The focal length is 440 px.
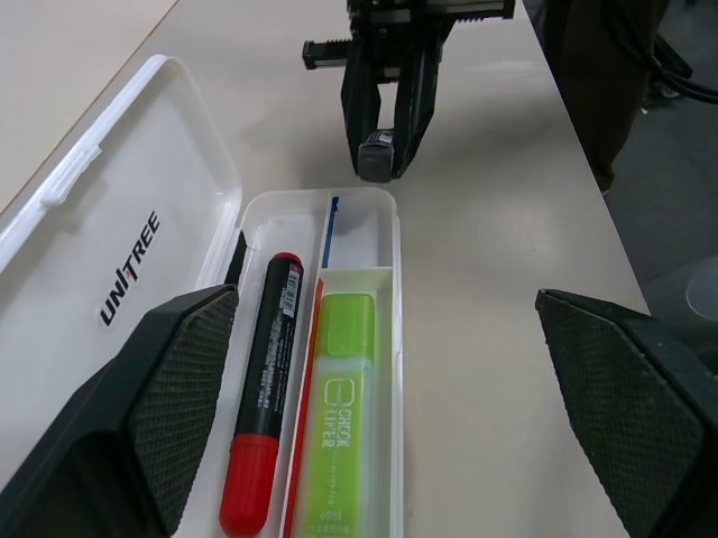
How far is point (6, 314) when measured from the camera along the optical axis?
0.374ft

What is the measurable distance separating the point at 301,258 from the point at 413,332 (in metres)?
0.069

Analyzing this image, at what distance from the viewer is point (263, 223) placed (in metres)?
0.243

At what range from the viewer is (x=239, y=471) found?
160 millimetres

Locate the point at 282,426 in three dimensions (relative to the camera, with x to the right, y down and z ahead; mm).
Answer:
(-30, 62, 175)

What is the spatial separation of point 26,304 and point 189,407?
0.079 m

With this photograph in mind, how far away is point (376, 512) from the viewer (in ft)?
0.494

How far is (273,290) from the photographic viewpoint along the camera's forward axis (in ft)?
0.650

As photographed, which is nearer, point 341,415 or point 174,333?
point 174,333

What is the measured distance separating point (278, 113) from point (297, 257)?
16.4cm

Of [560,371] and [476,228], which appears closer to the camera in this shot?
[560,371]

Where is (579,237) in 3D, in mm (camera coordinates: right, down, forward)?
(114, -17, 226)

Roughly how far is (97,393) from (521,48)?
0.412 meters

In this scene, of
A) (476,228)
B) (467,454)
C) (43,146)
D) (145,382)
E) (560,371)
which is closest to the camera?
(145,382)

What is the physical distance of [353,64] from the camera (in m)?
0.210

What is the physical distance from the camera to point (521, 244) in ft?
0.740

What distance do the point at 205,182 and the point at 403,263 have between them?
10.7cm

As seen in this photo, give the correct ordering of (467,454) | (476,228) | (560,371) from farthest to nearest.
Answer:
(476,228), (467,454), (560,371)

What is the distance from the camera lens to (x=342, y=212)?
0.247m

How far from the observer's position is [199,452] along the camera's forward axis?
78 millimetres

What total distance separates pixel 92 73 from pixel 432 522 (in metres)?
0.461

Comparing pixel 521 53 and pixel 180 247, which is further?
pixel 521 53

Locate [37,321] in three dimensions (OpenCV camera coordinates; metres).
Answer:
(-0.090, 0.014, 0.123)
